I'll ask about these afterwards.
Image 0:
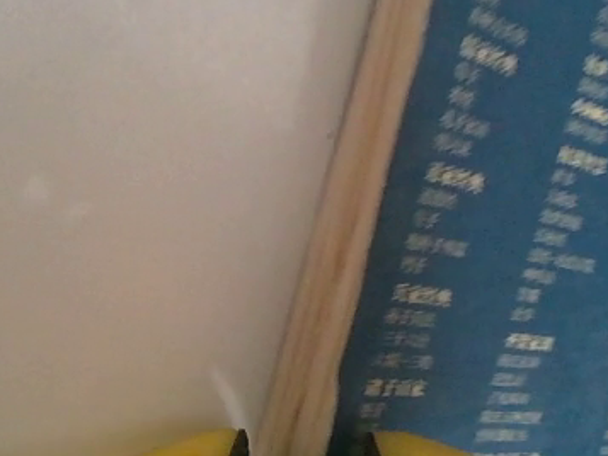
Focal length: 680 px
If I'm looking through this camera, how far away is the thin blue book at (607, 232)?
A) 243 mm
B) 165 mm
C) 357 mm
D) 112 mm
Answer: D)
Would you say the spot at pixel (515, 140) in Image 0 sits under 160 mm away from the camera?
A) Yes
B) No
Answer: A)
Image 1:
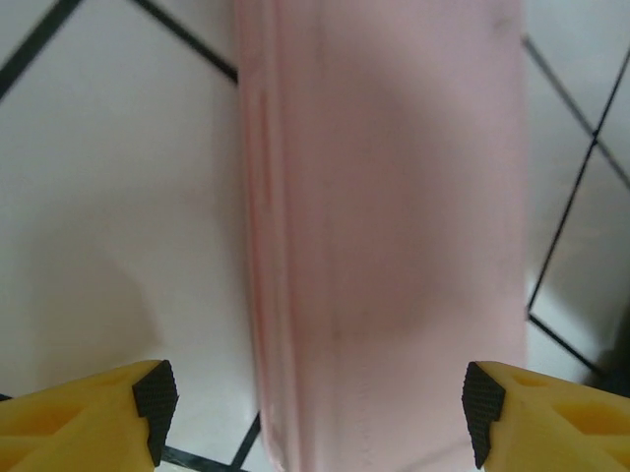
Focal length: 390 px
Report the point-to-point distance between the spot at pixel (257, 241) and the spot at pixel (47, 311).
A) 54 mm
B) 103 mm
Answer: A)
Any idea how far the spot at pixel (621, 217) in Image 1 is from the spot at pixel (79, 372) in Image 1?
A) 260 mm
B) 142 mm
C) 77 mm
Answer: A)
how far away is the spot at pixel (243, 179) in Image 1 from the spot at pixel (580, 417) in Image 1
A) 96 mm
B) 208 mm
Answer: A)
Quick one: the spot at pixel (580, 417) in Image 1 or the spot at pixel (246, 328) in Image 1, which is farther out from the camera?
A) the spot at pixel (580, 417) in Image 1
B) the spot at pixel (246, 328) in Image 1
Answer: B)
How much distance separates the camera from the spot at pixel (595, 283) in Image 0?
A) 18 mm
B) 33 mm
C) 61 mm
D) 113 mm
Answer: D)
